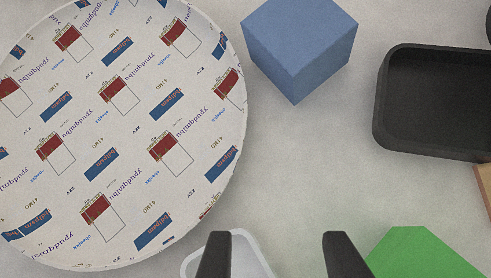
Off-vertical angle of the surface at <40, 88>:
90°
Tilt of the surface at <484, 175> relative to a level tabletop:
0°
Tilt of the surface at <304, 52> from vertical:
90°
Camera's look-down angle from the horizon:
73°
